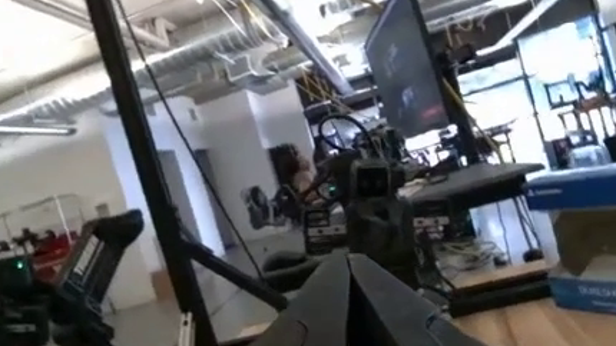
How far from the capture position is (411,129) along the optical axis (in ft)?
4.556

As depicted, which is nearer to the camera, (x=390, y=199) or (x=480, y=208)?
(x=390, y=199)

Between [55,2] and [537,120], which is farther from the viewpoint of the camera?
[537,120]

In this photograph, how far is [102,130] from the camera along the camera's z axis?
483.0cm

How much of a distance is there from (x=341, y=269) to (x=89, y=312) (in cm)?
89.1

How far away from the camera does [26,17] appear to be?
379.4cm

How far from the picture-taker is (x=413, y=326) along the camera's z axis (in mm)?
69

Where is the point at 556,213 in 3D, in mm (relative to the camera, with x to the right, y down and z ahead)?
(337, 56, 626)

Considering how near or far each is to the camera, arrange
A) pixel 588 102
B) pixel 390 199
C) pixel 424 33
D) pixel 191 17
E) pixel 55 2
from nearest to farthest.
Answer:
pixel 390 199 → pixel 424 33 → pixel 55 2 → pixel 191 17 → pixel 588 102

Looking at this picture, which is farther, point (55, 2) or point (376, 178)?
point (55, 2)

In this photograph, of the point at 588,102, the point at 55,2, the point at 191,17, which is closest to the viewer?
the point at 55,2

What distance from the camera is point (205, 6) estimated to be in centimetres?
422.8

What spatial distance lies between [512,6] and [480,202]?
4.613 metres

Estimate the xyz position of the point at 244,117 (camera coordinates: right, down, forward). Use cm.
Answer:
(-73.0, -62.7, 534.9)

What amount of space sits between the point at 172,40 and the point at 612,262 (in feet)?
13.940

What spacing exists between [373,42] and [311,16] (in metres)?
3.127

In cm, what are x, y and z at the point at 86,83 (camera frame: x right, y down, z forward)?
(-213.8, -86.2, 449.1)

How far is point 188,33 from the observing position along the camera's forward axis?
4314mm

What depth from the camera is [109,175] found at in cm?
477.6

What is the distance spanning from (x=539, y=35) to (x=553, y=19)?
0.790 ft

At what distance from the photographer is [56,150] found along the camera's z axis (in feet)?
15.689

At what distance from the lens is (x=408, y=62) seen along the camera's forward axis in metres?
1.236

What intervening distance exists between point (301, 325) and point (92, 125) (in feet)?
17.355
